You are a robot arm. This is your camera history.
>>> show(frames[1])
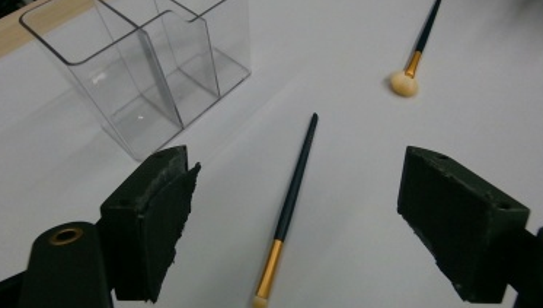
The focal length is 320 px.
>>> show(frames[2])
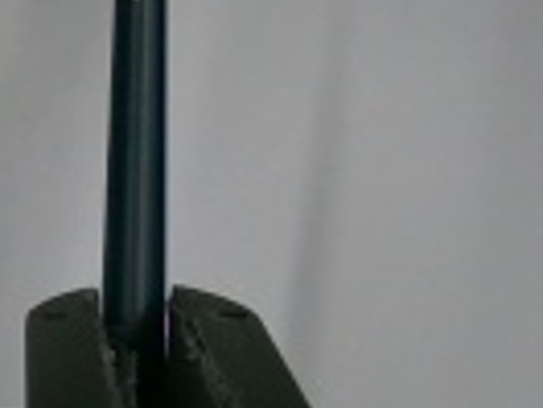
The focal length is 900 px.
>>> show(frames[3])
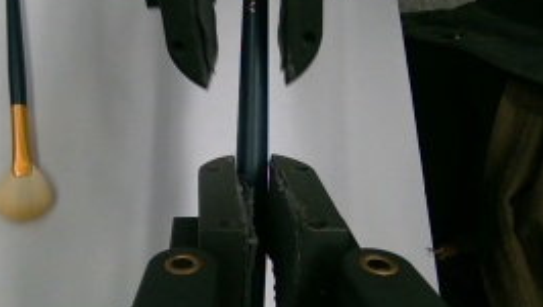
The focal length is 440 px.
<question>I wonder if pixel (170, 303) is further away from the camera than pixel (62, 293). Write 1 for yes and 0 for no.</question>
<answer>0</answer>
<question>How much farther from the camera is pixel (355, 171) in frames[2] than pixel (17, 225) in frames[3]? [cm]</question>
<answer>4 centimetres</answer>
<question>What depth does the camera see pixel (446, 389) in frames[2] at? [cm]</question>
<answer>21 centimetres</answer>
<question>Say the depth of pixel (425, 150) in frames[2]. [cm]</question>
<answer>24 centimetres</answer>
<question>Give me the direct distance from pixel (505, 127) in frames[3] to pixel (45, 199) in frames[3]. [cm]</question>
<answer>29 centimetres</answer>
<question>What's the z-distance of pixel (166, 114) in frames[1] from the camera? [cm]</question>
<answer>23 centimetres</answer>
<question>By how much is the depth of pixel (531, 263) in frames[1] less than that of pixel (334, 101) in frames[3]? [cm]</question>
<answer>16 centimetres</answer>
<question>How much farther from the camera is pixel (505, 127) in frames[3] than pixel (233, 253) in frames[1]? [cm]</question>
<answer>11 centimetres</answer>
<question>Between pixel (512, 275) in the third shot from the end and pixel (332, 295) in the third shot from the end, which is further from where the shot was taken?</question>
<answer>pixel (332, 295) in the third shot from the end</answer>
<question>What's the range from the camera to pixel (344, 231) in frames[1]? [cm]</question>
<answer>22 centimetres</answer>
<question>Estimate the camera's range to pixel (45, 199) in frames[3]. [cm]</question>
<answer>19 centimetres</answer>
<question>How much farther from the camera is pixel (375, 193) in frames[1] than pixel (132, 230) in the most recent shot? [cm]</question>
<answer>4 centimetres</answer>
